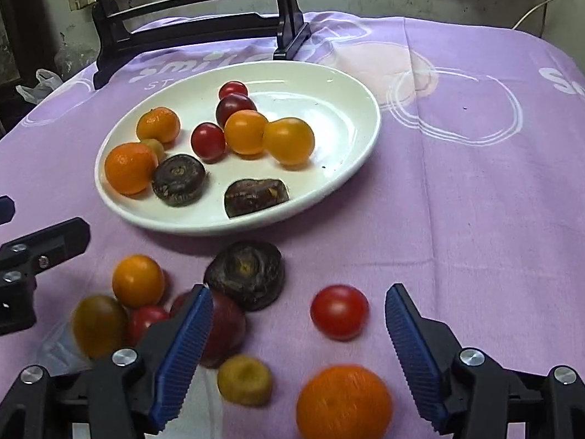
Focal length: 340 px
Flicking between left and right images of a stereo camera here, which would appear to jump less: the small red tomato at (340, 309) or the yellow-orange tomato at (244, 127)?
the yellow-orange tomato
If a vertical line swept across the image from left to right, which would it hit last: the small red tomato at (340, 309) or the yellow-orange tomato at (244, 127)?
the small red tomato
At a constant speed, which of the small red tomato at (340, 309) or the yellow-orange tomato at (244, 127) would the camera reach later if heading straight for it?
the yellow-orange tomato
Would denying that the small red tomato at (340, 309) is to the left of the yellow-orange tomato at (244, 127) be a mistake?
no
